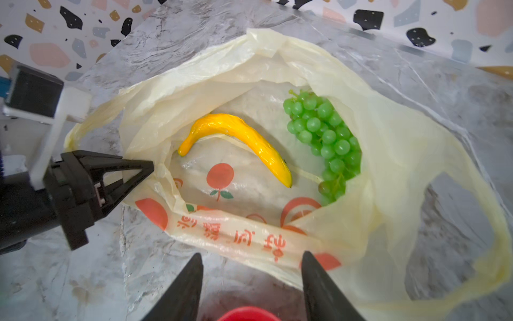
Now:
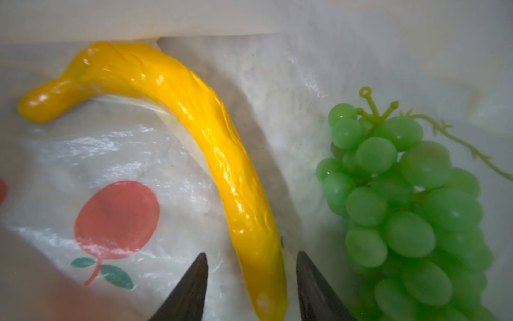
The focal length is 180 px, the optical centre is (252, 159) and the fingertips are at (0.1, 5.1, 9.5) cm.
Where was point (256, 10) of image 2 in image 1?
[240, 85]
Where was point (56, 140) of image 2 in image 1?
[188, 160]
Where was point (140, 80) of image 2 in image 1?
[213, 124]
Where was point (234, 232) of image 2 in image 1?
[268, 164]
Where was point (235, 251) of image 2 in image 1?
[267, 172]
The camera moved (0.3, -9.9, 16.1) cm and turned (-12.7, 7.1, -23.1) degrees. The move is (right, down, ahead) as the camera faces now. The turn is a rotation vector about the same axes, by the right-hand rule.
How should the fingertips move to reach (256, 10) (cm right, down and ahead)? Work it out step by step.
Same point in image 1: (240, 85)
Lens distortion: small, but non-square pixels can throw off triangulation
Depth by eye ≈ 14.4 cm
Right of the camera ≈ 0.3 cm
Down from the camera ≈ -11.2 cm
From the fingertips = (right, down, depth) - fingertips = (0.3, -11.2, 14.4) - (0.1, 5.1, 9.5) = (0.2, -16.3, 4.9) cm
Between the fingers? no
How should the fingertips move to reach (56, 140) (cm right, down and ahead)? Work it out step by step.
Same point in image 1: (188, 160)
Lens distortion: small
With the camera's turn undone = (188, 160) rotated by (12.7, -7.1, 23.1) degrees = (173, 87)
Parallax in x = 173 - 56 = 117 px
Pixels from centre = 173 - 252 = -79 px
Depth = (focal length · move right - pixels from centre · move ahead) / parallax = (180 · 0.3 - (-79) · 16.1) / 117 = (54 - (-1271.9)) / 117 = 1325.9 / 117 = 11.3 cm
Right of the camera = (x - centre x) · depth / focal length = (56 - 252) · 11.3 / 180 = -12.3 cm
Down from the camera = (y - centre y) · depth / focal length = (140 - 159) · 11.3 / 180 = -1.2 cm
From the fingertips = (right, down, depth) - fingertips = (-12.3, -1.2, 11.3) - (0.1, 5.1, 9.5) = (-12.4, -6.3, 1.8) cm
Between the fingers? no
